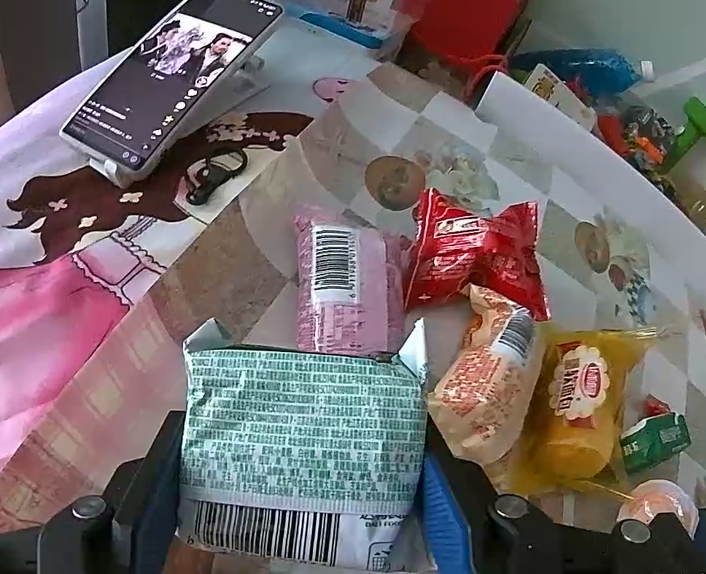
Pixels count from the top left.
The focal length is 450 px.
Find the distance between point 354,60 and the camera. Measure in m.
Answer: 0.383 meters
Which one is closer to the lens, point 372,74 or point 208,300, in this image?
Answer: point 208,300
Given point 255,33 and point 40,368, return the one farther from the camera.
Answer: point 255,33
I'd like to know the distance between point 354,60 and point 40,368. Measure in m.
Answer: 0.363 meters
